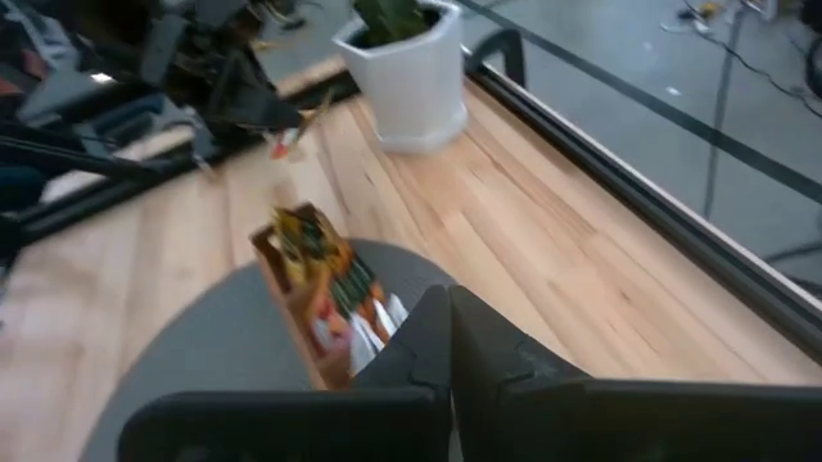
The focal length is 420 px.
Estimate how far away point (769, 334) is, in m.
0.289
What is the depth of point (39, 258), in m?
0.604
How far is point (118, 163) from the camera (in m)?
0.614
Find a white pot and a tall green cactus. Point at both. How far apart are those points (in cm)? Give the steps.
White pot: at (406, 72), depth ≈ 44.4 cm
Tall green cactus: at (398, 27), depth ≈ 45.0 cm
Offset across the image ≈ 5.2 cm
Depth offset = 45.0 - 44.4 = 0.6 cm
Total distance = √(offset across the image² + depth offset²) = √(5.2² + 0.6²) = 5.2 cm
